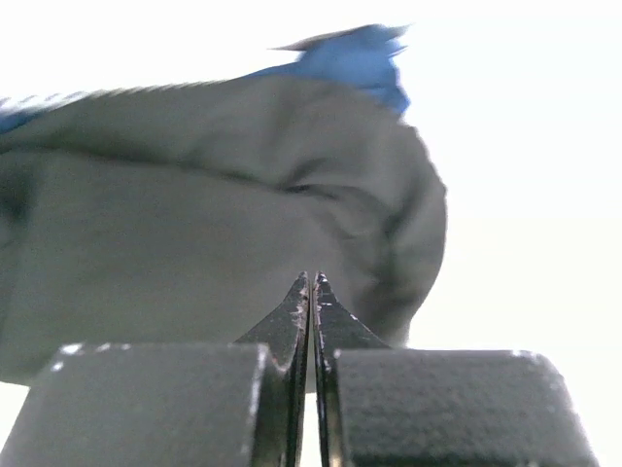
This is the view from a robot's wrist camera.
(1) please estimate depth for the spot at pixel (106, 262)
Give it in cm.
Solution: 22.1cm, roughly.
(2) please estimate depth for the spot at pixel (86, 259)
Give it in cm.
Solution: 21.8cm, roughly.
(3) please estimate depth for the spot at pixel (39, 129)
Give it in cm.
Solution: 20.8cm, roughly.
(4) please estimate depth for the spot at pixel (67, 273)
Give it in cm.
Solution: 21.4cm, roughly.
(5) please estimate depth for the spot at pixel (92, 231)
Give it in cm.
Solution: 22.1cm, roughly.
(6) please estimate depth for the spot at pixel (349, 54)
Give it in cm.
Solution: 31.1cm, roughly.
